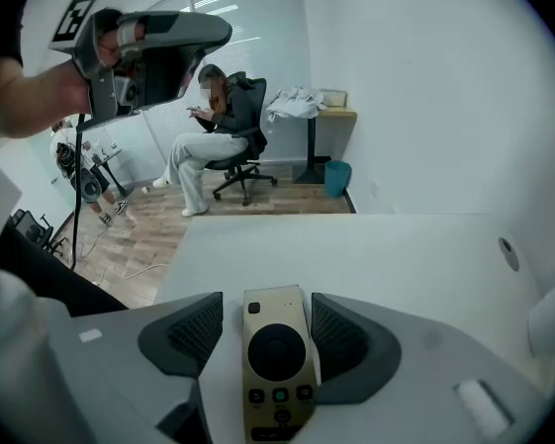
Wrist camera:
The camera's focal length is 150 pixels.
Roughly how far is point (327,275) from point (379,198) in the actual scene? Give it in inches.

around 35 in

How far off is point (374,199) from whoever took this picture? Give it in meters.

around 0.85 m

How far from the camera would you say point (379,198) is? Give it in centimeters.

around 79 cm

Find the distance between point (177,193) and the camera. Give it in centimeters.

around 168 cm

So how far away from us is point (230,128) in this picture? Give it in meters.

around 1.01 m

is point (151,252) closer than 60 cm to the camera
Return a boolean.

false

